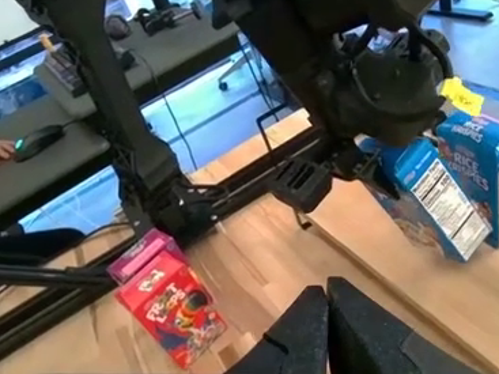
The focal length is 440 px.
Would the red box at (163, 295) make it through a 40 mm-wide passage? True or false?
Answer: False.
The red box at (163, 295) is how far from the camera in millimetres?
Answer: Approximately 473 mm.
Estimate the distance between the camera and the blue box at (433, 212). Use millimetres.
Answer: Approximately 379 mm.
